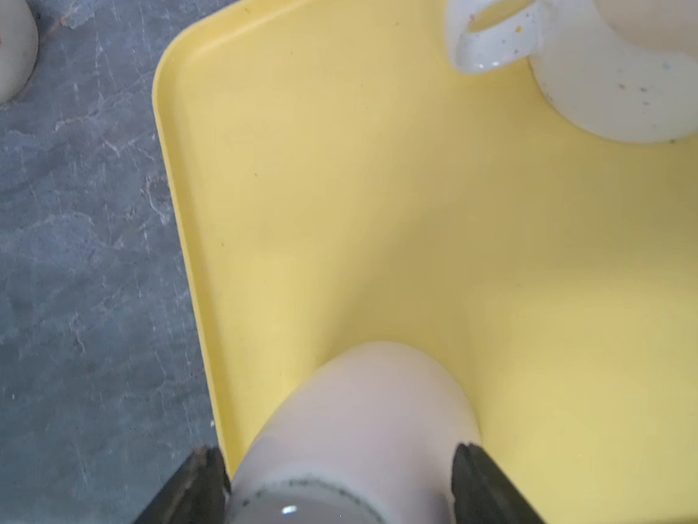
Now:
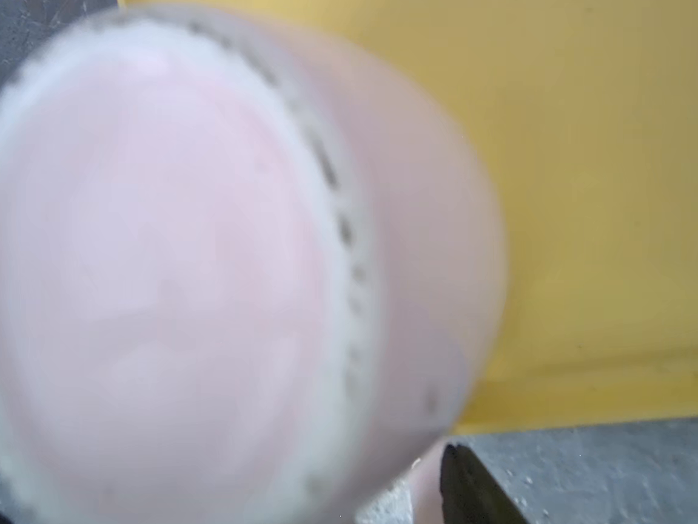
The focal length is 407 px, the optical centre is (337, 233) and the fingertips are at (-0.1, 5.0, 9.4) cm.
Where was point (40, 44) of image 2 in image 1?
[104, 262]
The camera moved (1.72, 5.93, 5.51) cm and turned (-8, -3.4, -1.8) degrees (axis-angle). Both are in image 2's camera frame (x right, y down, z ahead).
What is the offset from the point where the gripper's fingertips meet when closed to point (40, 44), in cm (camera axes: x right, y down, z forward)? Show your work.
Same point in image 1: (104, 262)
Lens distortion: small, but non-square pixels can throw off triangulation
Depth by eye ≈ 18.9 cm
Right of the camera ≈ -13.8 cm
Down from the camera ≈ -8.3 cm
From the fingertips = (right, down, depth) − fingertips = (-13.8, -8.3, 18.9) − (-0.1, 5.0, 9.4) = (-13.7, -13.3, 9.5) cm
If I closed now, would that point be between the fingertips? no
